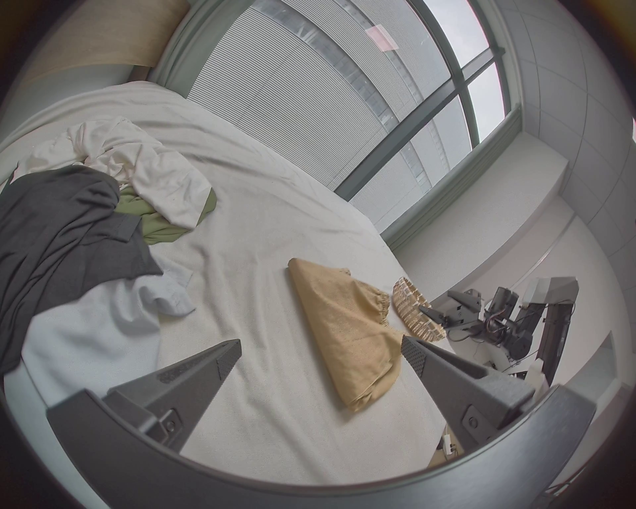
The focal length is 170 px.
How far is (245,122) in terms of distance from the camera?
2.819 ft

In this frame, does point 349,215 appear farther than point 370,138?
No

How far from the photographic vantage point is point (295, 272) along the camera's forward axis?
0.296 m

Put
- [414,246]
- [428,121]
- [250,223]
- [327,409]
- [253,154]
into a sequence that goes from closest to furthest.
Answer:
[327,409] < [250,223] < [253,154] < [428,121] < [414,246]

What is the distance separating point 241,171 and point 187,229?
29.9 centimetres

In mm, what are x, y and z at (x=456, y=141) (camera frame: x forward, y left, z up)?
(1235, -1411, 1149)

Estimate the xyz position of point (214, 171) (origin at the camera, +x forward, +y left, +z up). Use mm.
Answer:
(342, 242, 196)

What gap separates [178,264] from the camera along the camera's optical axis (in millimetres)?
174

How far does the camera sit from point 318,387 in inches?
7.80

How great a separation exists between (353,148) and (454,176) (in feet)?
3.773

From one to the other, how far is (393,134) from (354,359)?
1.594m

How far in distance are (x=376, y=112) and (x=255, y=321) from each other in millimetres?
1524

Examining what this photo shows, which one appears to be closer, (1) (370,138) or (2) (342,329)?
(2) (342,329)

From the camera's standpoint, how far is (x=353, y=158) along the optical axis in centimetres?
129.4

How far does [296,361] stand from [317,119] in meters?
1.320

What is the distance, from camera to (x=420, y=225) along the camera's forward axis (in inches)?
70.67

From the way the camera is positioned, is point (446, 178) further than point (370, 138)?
Yes

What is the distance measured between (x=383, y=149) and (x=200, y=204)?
1.452 metres

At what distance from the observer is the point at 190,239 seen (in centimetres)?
21.3

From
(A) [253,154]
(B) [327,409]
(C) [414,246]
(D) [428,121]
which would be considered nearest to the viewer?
(B) [327,409]

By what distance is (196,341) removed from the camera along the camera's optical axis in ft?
0.475

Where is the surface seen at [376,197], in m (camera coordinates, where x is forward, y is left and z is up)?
(1.516, -0.554, 0.545)

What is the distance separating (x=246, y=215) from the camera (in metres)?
0.336
